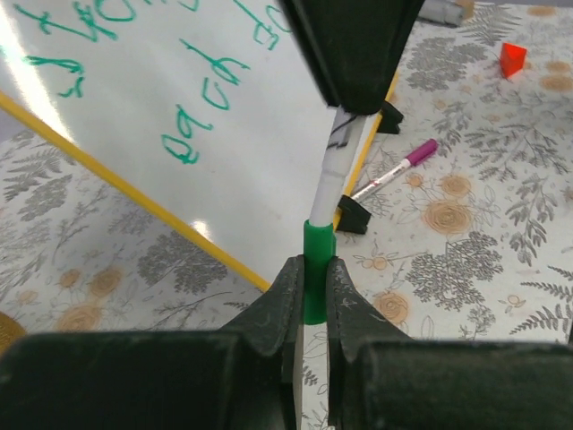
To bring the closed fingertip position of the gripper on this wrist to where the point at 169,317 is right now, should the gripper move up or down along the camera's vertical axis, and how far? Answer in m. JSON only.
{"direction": "down", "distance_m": 0.062}

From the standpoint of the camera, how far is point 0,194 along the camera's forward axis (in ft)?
1.587

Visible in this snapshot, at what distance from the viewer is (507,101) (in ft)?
1.396

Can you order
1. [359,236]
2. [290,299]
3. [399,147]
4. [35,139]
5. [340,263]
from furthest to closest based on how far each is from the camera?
[35,139] > [399,147] > [359,236] > [340,263] > [290,299]

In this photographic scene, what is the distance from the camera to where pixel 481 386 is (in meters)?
0.029

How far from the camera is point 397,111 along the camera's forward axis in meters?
0.410

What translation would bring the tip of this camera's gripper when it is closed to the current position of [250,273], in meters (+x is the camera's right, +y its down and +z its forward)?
(-0.035, 0.019, 0.112)

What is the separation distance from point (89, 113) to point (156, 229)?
0.168 meters

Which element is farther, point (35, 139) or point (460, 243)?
point (35, 139)

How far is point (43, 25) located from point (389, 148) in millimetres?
307

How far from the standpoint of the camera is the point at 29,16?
0.796 ft

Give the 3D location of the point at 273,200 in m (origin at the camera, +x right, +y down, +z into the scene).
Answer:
(-0.009, -0.011, 0.292)

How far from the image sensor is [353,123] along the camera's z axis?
0.394 ft

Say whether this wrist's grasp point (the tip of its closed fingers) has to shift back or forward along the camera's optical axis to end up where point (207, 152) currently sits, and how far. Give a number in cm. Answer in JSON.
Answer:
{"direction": "forward", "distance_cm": 12.7}

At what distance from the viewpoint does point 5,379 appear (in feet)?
0.111

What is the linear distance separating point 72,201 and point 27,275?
0.326ft

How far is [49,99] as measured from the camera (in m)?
0.231

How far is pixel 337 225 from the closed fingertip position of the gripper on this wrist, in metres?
0.178

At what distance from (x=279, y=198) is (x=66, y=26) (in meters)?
0.175

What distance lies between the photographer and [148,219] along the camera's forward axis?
0.403m

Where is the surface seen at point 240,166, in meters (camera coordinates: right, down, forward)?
(-0.033, -0.036, 0.287)

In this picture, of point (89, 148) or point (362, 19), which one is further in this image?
point (89, 148)

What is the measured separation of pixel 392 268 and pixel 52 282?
1.006ft

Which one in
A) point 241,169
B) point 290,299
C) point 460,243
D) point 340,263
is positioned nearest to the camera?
point 290,299

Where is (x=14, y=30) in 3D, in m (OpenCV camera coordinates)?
(-0.155, -0.106, 0.235)

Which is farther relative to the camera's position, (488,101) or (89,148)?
(488,101)

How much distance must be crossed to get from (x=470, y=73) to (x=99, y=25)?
423 millimetres
